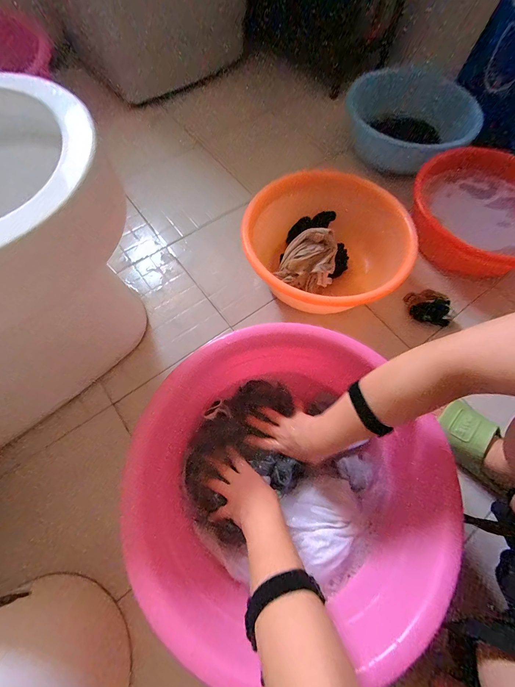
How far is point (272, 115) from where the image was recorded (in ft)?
2.165

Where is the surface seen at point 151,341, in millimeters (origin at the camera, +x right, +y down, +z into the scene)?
(-241, -5, 630)

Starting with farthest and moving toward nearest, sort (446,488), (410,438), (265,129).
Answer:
1. (265,129)
2. (410,438)
3. (446,488)

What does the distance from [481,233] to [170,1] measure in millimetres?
926

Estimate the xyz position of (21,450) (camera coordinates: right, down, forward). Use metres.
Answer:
(-0.445, 0.202, 0.526)

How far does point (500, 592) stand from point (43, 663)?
24.57 inches

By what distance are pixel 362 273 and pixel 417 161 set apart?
1.261 ft

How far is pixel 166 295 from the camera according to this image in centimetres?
69.1

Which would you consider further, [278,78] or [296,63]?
[278,78]

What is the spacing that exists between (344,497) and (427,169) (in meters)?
0.860

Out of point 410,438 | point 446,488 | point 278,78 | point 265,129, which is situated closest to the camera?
point 446,488

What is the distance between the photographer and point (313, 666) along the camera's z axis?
0.222m

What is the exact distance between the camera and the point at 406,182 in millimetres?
811

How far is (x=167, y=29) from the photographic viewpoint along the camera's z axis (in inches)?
24.90

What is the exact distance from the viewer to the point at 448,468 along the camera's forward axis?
412 mm

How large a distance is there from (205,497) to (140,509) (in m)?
0.100

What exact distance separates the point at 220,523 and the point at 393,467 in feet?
0.989

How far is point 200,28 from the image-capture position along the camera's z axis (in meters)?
0.578

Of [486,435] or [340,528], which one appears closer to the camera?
[340,528]

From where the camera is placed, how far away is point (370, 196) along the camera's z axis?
0.656 metres

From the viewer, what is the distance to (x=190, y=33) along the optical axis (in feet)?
1.979

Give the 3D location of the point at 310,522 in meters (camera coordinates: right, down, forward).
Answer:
(0.088, 0.295, 0.460)

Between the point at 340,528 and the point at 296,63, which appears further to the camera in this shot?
the point at 296,63
